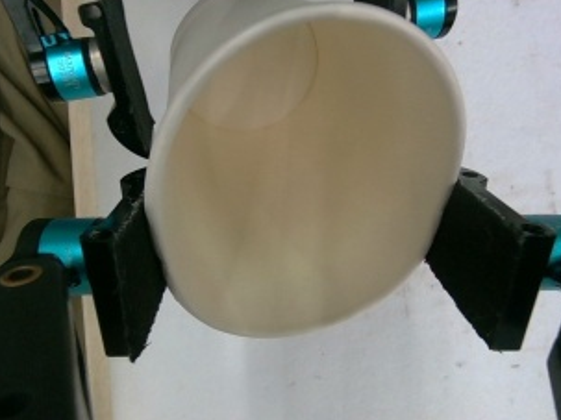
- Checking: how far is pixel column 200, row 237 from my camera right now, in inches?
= 4.2
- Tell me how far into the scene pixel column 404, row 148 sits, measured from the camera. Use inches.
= 4.1
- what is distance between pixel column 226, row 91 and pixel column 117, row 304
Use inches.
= 4.3
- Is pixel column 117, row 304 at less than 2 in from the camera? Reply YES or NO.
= NO
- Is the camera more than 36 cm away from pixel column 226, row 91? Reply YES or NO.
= NO
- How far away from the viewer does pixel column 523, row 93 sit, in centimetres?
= 24.6
